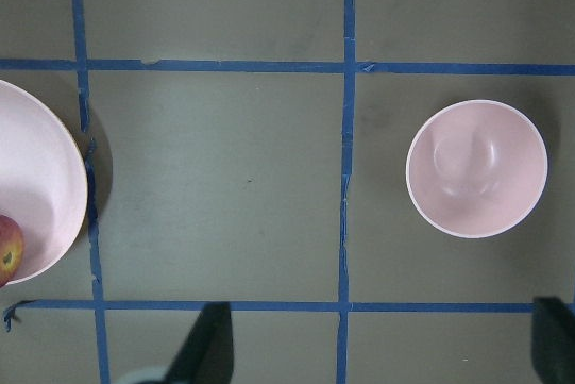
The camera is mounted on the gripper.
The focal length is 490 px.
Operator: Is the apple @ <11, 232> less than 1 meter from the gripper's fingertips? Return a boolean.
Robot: true
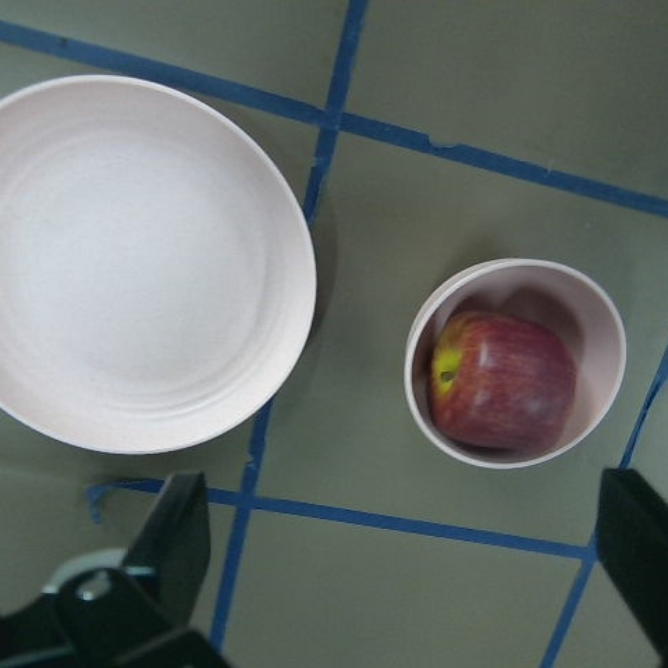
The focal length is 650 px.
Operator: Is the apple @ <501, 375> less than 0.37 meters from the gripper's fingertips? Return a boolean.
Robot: true
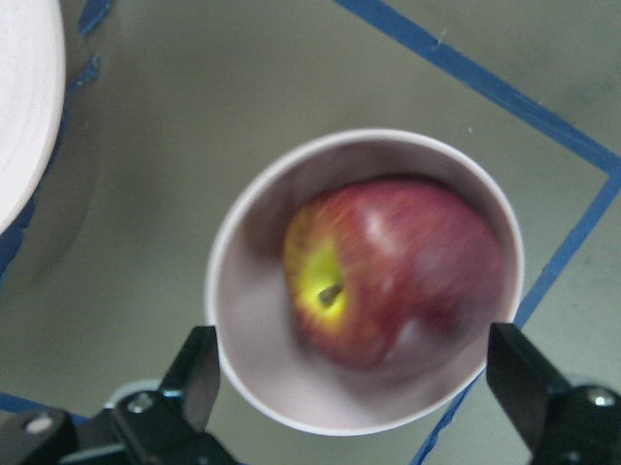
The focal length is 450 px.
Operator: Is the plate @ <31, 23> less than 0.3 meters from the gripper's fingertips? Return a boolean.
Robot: true
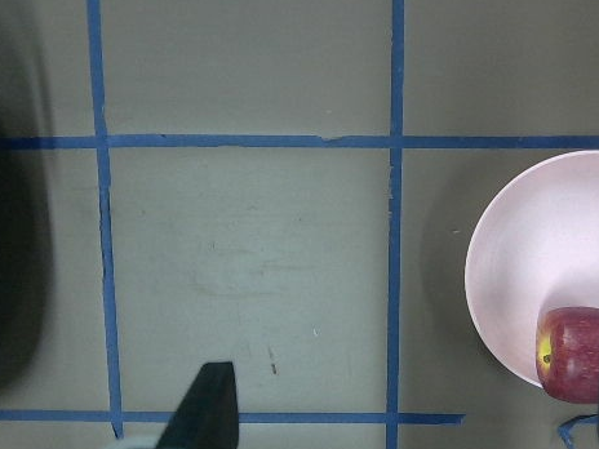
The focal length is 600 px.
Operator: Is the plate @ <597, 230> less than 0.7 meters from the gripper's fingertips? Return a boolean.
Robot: true
